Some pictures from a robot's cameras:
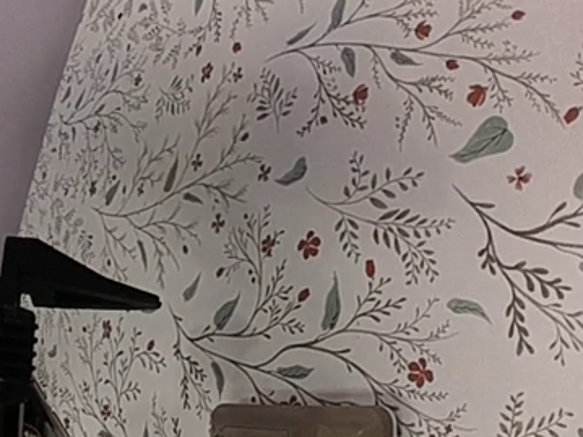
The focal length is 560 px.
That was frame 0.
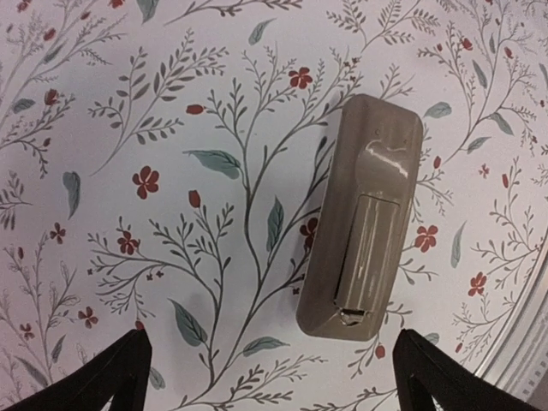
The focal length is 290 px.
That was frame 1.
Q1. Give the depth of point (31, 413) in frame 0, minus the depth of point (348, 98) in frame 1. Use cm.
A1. 41.3

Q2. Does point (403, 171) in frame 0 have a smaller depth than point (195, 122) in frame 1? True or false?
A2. False

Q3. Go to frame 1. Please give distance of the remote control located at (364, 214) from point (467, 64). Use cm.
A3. 15.2

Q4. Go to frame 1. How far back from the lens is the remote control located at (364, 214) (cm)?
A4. 13.6

